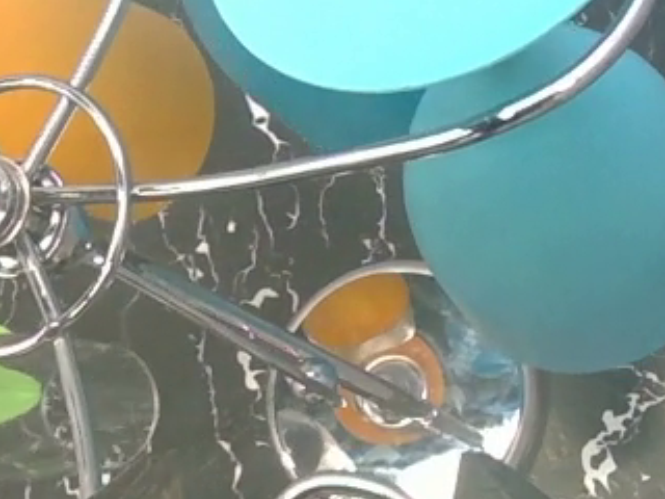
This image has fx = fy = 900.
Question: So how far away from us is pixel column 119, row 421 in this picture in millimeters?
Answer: 515 millimeters

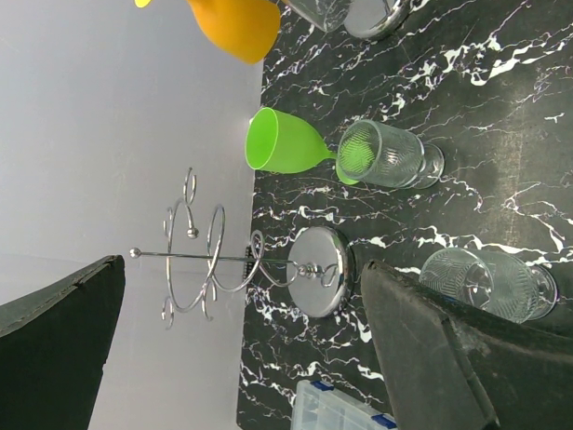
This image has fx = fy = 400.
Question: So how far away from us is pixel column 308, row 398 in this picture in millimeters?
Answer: 583 millimeters

